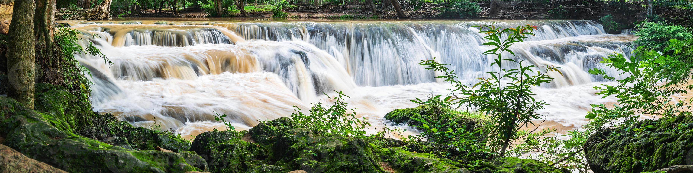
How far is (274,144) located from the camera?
10.6 feet

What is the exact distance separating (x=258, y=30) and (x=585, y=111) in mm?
8542

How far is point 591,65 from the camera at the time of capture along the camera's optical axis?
39.5ft

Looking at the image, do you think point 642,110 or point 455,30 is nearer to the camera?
point 642,110

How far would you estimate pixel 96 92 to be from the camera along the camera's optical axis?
22.1ft

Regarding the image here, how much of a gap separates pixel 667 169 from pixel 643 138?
2.37 ft

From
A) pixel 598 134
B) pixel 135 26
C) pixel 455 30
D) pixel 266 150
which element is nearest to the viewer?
pixel 266 150

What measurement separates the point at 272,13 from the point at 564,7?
53.1ft

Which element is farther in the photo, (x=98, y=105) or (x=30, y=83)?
(x=98, y=105)

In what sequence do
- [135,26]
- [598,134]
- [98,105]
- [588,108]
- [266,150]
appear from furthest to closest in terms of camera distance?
[135,26] > [588,108] > [98,105] > [598,134] > [266,150]

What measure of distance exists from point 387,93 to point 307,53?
7.54ft

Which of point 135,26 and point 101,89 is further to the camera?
point 135,26

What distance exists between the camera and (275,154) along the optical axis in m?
3.10

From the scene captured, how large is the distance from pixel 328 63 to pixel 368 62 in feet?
4.83

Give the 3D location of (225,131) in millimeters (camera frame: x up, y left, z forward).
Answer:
(-362, 979, 3278)

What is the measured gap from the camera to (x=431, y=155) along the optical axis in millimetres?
3027

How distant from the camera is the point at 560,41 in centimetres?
1466

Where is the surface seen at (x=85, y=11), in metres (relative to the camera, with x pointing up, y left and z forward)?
(3.15, 10.96, 16.92)

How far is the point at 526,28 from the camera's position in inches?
116

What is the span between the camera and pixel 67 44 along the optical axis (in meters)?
5.09

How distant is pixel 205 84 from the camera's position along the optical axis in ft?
26.7

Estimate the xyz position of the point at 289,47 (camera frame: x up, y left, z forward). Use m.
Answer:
(1.01, 1.48, 10.59)

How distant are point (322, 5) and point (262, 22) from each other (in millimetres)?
13249
